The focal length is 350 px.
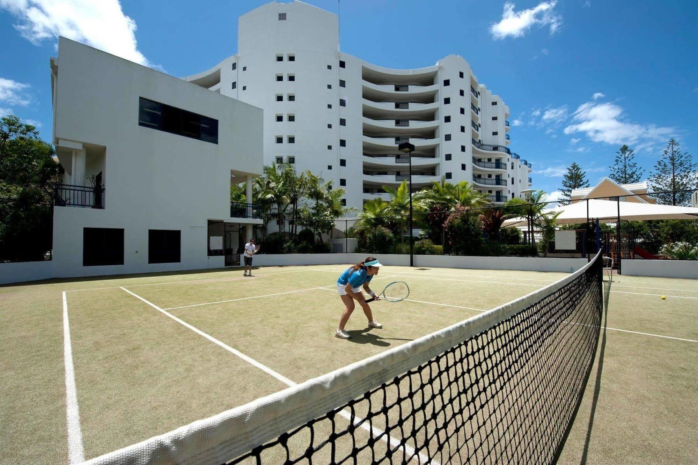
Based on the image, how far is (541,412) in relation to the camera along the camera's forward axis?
12.6 feet

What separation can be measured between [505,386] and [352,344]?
102 inches

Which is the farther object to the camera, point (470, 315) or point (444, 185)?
point (444, 185)

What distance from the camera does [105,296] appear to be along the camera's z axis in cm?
1142

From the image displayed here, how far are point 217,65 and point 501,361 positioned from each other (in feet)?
189

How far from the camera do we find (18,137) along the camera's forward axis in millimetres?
26781

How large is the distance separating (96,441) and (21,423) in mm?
1086

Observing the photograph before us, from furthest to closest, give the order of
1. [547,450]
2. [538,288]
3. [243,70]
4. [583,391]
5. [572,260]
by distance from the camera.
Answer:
1. [243,70]
2. [572,260]
3. [538,288]
4. [583,391]
5. [547,450]

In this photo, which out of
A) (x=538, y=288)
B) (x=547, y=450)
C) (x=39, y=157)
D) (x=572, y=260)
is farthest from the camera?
(x=39, y=157)

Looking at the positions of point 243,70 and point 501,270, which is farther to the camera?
point 243,70

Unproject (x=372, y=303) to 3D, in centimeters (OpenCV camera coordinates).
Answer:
(68, 207, 1002)

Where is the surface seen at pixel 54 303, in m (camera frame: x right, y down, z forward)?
(-8.64, 2.09, 10.16)

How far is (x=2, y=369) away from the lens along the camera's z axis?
5090 mm

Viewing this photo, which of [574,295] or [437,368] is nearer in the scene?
[437,368]

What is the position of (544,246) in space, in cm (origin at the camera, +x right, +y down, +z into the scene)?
(1249, 93, 2208)

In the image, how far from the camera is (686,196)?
36.4 m

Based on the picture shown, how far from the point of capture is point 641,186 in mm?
37844

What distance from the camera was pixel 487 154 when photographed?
6156 centimetres

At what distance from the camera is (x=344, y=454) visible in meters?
3.19

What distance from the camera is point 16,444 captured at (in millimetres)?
3297

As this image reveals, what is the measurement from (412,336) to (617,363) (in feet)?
10.3

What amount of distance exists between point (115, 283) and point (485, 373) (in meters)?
16.6

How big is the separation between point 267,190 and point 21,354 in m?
26.1
